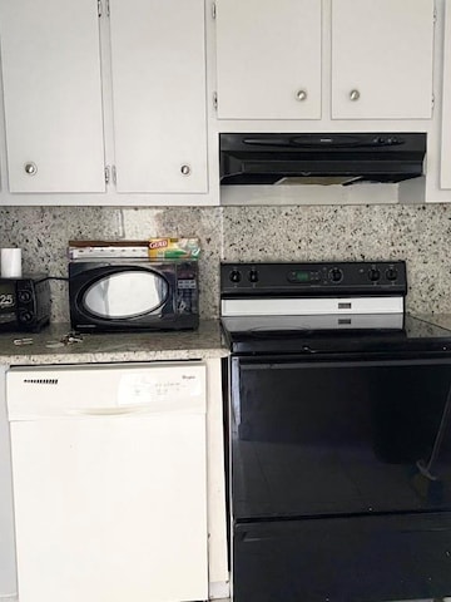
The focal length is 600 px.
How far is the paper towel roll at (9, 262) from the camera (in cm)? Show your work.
Endpoints: (11, 247), (11, 278)
Actual size: about 11.4 cm
Size in pixels = 278 - 247 = 31 px
Depth = focal length * actual size / size in pixels = 600 * 11.4 / 31 = 220.6 cm
